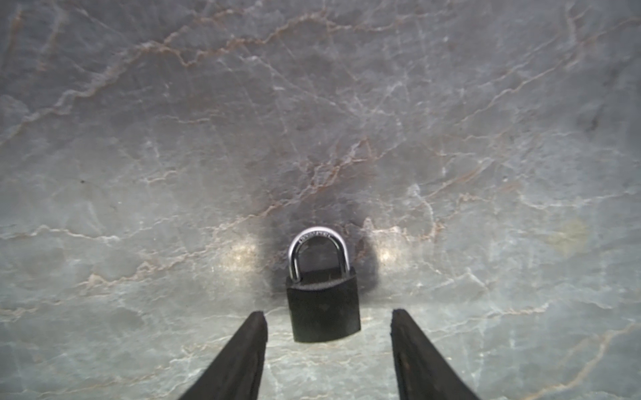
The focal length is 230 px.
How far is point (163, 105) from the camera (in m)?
0.087
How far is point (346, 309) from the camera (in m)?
0.100
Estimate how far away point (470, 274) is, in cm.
11.4
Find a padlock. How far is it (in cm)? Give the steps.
Pixel: (324, 300)
Edge pixels: (313, 227), (328, 340)
Span in pixels = √((328 − 313)² + (340 − 227)²) = 114 px
True span ≈ 4.8 cm
Distance = focal length × true span ÷ span in pixels = 230 × 4.8 ÷ 114 = 9.7 cm
